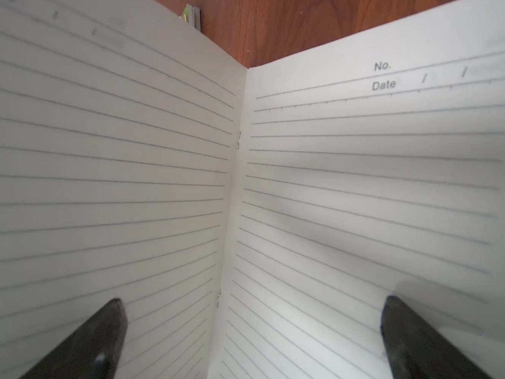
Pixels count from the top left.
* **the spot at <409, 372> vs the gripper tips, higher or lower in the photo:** lower
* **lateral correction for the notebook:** left
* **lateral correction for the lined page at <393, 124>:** right
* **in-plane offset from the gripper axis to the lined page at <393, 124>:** 2.2 inches to the right, 2.2 inches up
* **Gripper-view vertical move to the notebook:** up
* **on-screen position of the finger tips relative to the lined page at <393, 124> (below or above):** below
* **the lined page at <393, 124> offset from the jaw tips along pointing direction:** 1.5 inches
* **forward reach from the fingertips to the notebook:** 1.6 inches
